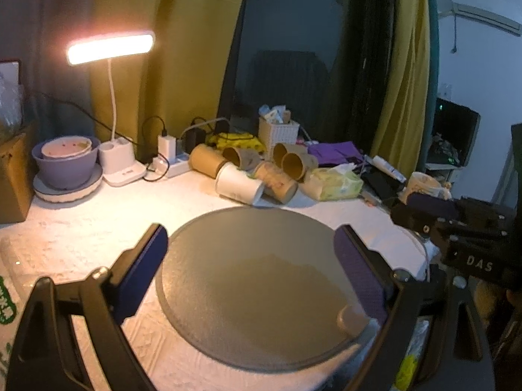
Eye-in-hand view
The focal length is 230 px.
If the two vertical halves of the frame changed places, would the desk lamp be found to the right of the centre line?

yes

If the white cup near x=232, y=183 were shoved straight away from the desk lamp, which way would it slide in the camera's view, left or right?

right

